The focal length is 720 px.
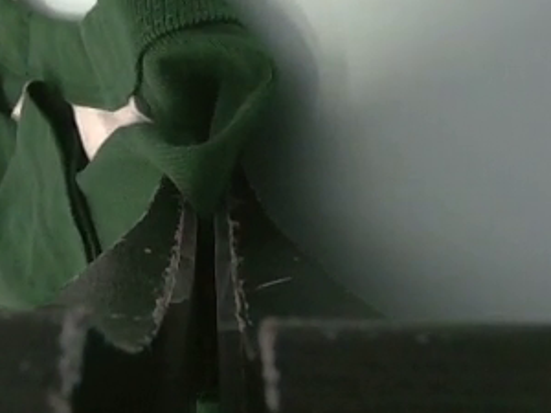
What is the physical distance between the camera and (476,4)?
10.9 centimetres

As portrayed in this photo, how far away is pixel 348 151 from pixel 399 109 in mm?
16

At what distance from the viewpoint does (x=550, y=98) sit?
102 millimetres

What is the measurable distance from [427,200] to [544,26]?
0.04 meters

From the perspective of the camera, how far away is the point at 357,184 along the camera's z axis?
137 millimetres

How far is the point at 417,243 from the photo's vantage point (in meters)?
0.13

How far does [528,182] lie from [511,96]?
0.50 inches

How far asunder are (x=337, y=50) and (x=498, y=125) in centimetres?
3.7

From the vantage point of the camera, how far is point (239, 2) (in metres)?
0.16

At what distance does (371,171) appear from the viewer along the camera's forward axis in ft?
0.44

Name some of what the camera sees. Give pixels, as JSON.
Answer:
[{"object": "green cloth", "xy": [166, 83]}]

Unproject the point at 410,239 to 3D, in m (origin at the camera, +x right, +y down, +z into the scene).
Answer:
(0.023, 0.005, 0.130)

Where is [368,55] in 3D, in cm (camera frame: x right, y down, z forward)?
(1.7, -2.7, 12.9)

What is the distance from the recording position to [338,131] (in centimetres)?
13.9

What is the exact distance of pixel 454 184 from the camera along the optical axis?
0.391ft
